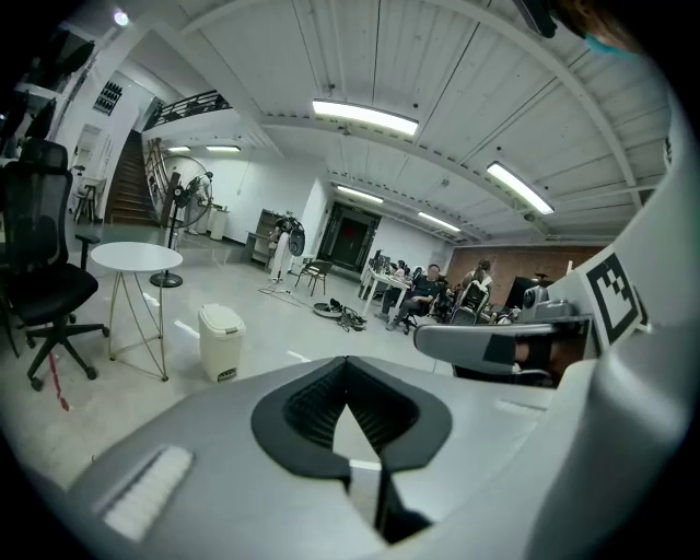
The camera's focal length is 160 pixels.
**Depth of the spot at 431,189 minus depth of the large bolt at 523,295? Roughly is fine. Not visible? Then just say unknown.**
unknown

**What's the range from the camera to the spot at 459,208? Roughly is fine.**
About 3.4 m.

**How far from the camera would you say the bin is? Roughly is fine. Not visible? Then just say unknown.**
About 0.7 m.

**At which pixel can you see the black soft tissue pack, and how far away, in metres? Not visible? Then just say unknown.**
unknown

